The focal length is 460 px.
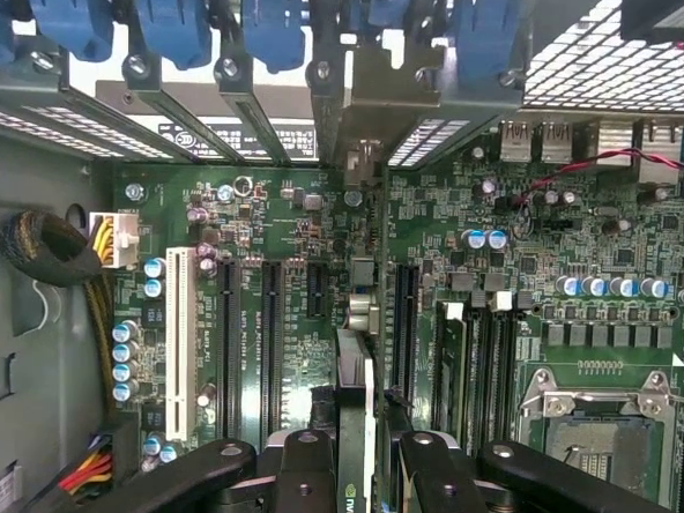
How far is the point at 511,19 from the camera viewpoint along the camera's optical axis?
0.275 feet

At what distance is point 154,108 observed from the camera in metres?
0.115

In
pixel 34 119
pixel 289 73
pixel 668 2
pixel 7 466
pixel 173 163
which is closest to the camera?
pixel 668 2

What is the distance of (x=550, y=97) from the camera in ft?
0.524

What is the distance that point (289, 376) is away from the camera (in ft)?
0.698

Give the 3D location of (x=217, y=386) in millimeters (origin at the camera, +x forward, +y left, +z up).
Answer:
(209, 58, -60)

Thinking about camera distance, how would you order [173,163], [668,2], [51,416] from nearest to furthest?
1. [668,2]
2. [51,416]
3. [173,163]

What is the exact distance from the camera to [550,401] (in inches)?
8.37

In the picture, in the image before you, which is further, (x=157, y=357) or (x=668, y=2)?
(x=157, y=357)

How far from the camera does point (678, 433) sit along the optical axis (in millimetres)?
219

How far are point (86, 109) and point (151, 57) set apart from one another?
3.2 cm

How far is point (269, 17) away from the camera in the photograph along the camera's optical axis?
86 millimetres

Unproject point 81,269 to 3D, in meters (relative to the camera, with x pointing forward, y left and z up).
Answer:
(0.159, 0.093, -0.005)

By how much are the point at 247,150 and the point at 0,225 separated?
0.088 metres

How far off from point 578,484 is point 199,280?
167mm

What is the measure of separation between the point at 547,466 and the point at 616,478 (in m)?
0.168

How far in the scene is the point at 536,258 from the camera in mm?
213

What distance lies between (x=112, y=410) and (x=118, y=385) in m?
0.017

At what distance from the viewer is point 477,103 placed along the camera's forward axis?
102 millimetres

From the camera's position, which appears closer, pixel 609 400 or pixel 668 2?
pixel 668 2

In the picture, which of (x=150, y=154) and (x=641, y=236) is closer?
(x=150, y=154)

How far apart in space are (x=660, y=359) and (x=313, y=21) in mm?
224

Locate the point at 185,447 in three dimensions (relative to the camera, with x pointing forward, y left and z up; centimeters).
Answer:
(21.1, 7.4, -9.0)
